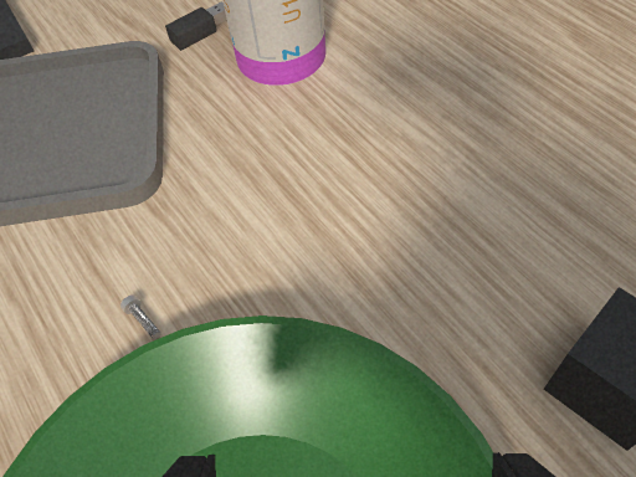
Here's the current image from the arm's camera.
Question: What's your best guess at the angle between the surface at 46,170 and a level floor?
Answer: Around 0°.

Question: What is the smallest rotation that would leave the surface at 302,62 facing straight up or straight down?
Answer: Around 90°.

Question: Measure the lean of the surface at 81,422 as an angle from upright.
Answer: Around 55°.

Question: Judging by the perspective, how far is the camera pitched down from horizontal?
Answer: Around 56°.

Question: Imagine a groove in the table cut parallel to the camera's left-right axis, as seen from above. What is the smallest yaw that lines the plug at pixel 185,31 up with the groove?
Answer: Around 39°.

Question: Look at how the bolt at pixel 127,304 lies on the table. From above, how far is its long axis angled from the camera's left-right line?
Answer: Around 48°.

